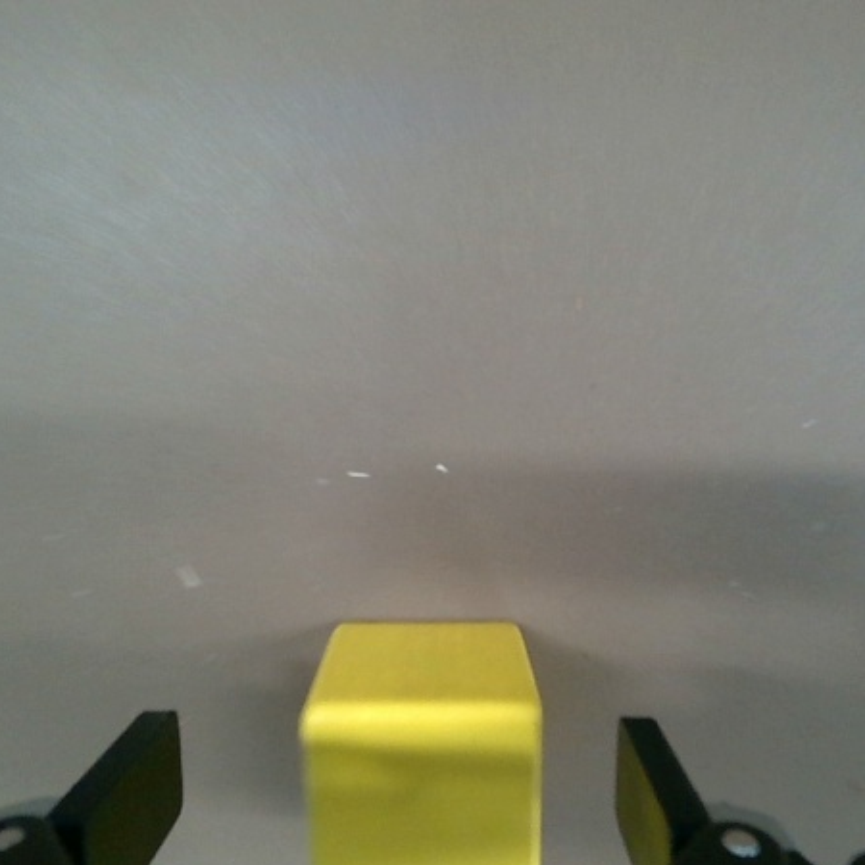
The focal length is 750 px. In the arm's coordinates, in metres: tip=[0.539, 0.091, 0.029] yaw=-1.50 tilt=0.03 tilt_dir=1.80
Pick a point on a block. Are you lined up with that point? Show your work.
Block: pixel (421, 769)
Going straight down, the gripper lands at: (405, 735)
Error right in the picture ≈ 0.005 m
Error up in the picture ≈ 0.004 m
Picture right, in the arm's axes = (cos(yaw), sin(yaw)) = (cos(-1.50), sin(-1.50)) = (0.071, -0.997)
Picture up, in the arm's axes = (-sin(yaw), cos(yaw)) = (0.997, 0.071)
Move = error right · picture right + error up · picture up = 0.005 · (0.071, -0.997) + 0.004 · (0.997, 0.071) = (0.004, -0.005) m
New position = tip + move = (0.539, 0.091) + (0.004, -0.005) = (0.543, 0.086) m
Length of the move = √(0.004² + (-0.005)²) = 0.006 m
Lined up (within 0.02 m)? 0.006 < 0.02, so yes
